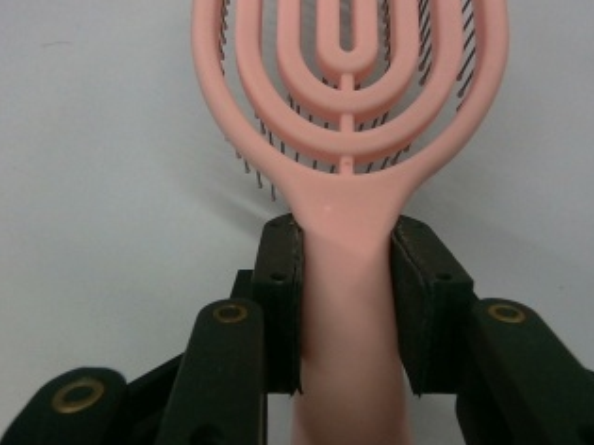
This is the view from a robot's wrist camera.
does the point at (383, 136) sit closer to the lens than the point at (78, 325) does
Return JSON.
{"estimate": true}

Given 5.4cm, is the point at (549, 302) nearer the camera than that? Return JSON.
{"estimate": false}

Pick the farther one: the point at (312, 212) or the point at (519, 281). Return JSON.
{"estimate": "point at (519, 281)"}

Can you tell how far the point at (336, 217) is from the camera (cm)? Return JSON.
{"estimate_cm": 7.6}

